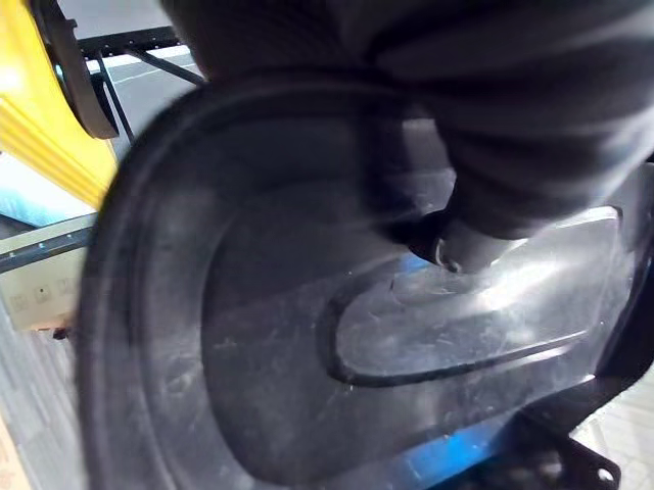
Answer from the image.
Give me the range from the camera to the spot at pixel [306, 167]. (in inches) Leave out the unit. 3.6
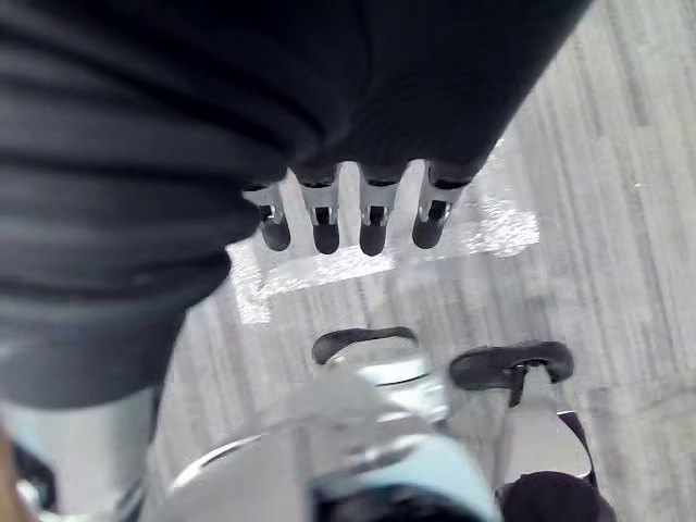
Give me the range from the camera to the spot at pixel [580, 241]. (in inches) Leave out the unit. 21.1
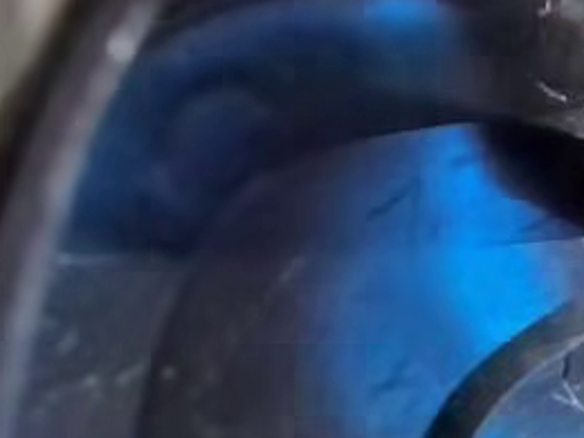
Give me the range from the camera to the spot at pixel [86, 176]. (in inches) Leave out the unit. 3.2
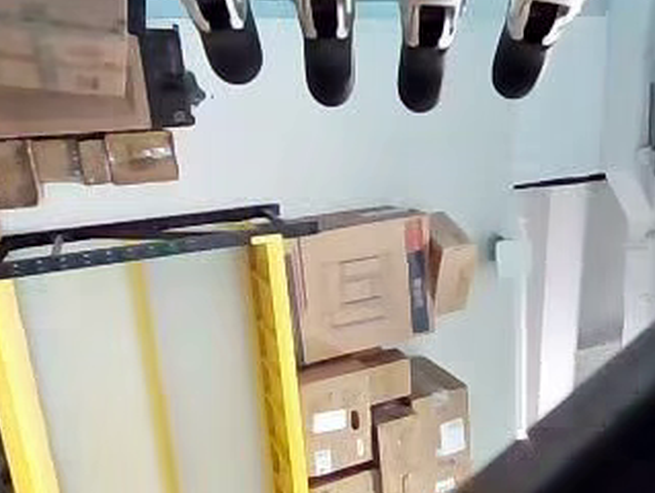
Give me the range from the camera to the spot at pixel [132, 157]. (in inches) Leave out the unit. 61.9
